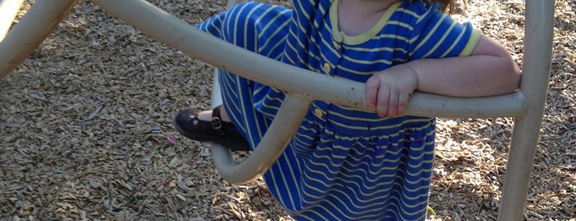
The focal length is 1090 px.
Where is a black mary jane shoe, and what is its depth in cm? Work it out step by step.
Position in the image: (210, 129)
Edges: (174, 117), (249, 144)
Size in pixels = √((249 - 174)² + (144 - 117)²) = 80 px
True size ≈ 13.5 cm
Distance = focal length × true size / size in pixels = 1090 × 13.5 / 80 = 183.9 cm
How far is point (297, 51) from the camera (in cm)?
155.1
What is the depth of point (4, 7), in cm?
174.0
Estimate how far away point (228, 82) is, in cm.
170.7
